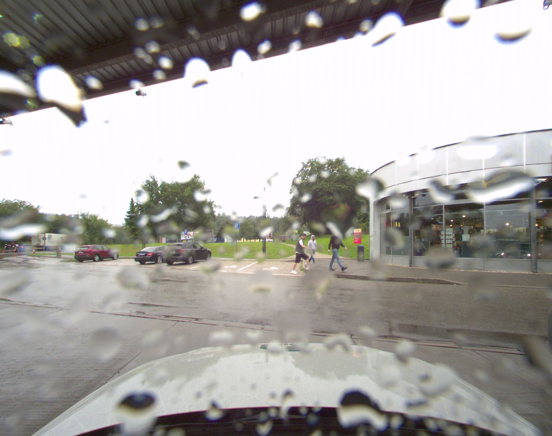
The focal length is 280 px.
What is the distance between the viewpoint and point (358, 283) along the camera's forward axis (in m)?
9.48

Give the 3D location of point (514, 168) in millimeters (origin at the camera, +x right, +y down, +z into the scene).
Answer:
(9306, -1865, 10937)

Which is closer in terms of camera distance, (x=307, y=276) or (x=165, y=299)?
(x=165, y=299)

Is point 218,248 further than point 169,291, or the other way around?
point 218,248

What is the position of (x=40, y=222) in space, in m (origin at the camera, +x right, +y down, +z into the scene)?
(-61.73, 1.36, 73.61)

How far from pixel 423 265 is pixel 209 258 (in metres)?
16.4

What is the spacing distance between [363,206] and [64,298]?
131ft

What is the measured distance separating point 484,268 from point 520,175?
382cm

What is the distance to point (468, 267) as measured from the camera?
1174 centimetres

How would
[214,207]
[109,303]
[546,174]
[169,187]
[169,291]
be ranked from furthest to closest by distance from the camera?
1. [214,207]
2. [169,187]
3. [546,174]
4. [169,291]
5. [109,303]

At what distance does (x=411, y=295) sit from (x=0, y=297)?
1166cm

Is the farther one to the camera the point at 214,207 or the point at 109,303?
the point at 214,207

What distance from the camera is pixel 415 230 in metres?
13.8

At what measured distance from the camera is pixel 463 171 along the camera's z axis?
39.0 feet

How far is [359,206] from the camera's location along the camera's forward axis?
4224 centimetres

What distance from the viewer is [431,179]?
12796mm

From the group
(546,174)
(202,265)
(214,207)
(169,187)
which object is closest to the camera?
(546,174)

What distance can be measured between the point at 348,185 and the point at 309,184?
7.53 meters

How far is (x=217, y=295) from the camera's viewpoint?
7769mm

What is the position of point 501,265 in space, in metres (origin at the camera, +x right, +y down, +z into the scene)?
(9.19, 1.92, 11.16)

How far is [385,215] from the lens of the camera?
55.1 feet

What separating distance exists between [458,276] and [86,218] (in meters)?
81.3

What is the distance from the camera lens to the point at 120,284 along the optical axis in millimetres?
10118
